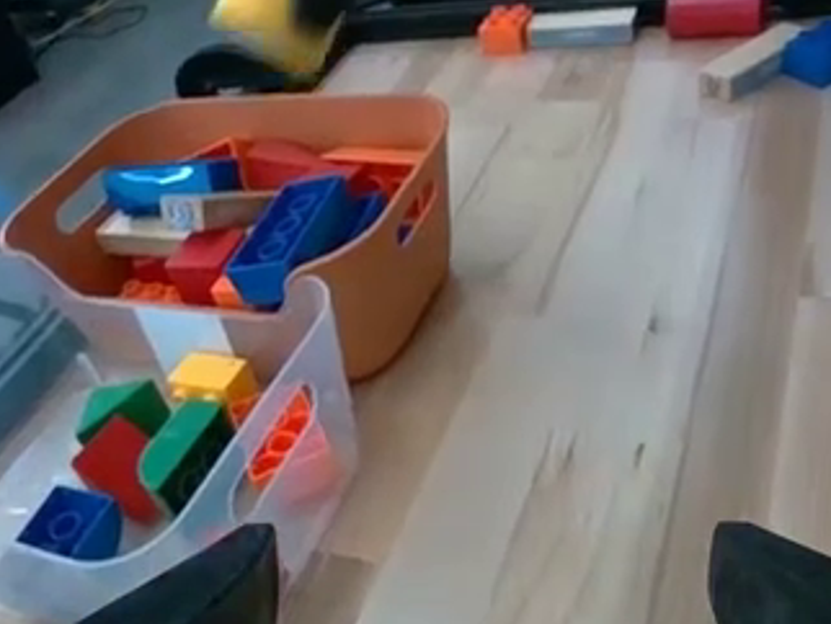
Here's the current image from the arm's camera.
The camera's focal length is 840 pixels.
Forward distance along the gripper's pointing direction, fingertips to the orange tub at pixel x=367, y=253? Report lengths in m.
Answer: 0.26m
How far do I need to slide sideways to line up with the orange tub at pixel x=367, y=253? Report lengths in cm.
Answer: 3cm left
